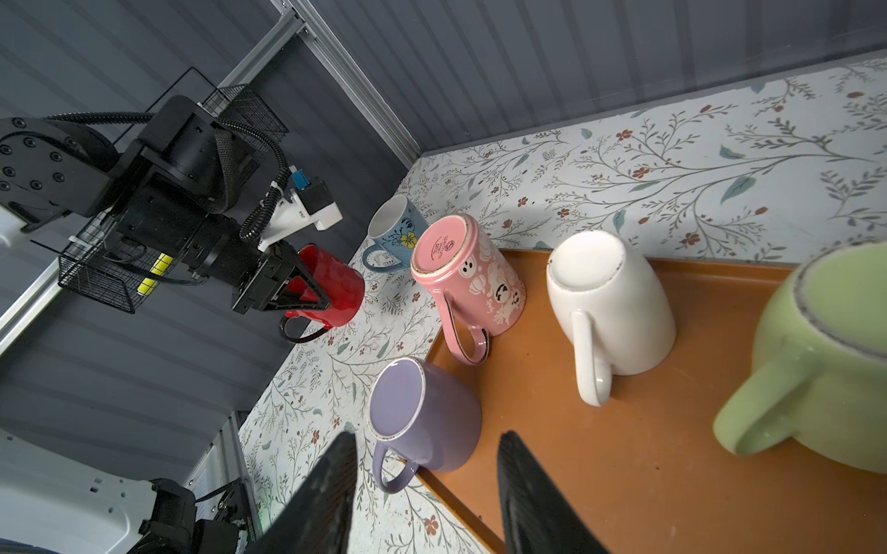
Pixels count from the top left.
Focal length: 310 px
[request] If the orange tray at (657, 489) were pushed directly toward the centre of the photo, which way would it move in the image, right or left?
Options: right | left
[reply] left
[request] If the red mug at (334, 275) shifted slightly right in the frame, would the horizontal distance between the red mug at (334, 275) and the white mug at (608, 298) shrink?
Options: yes | no
[reply] yes
[request] Which direction, left or right, would a camera pan that heads toward the orange tray at (657, 489)?
Options: right | left
[reply] right
[request] If a robot mixed up left and right and fetched what it thought was the right one of the white mug at (608, 298) and the blue mug at (398, 225) in this image, which would it bring, the white mug at (608, 298) or the blue mug at (398, 225)?
Options: the blue mug | the white mug
[reply] the blue mug
[request] Starting at the camera, which would the arm touch after the shorter straight move, the white mug at (608, 298) or the blue mug at (398, 225)?
Options: the white mug | the blue mug
[reply] the white mug
